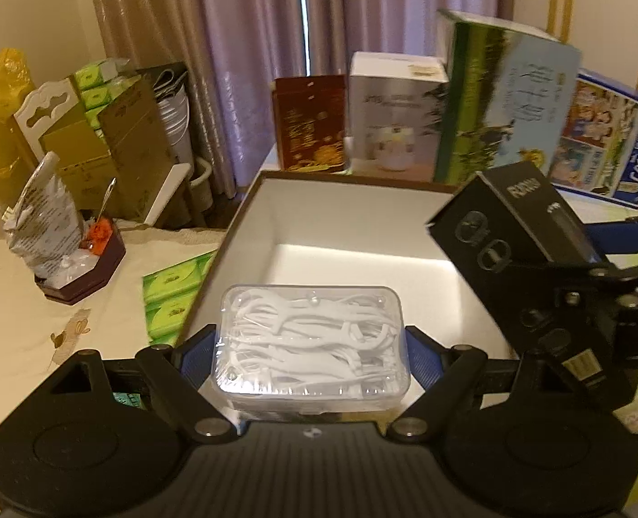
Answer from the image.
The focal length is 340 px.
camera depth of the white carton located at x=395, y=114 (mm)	430
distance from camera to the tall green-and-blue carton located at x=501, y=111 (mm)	389
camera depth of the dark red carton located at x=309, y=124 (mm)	467
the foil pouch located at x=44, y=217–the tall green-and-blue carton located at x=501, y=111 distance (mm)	1064
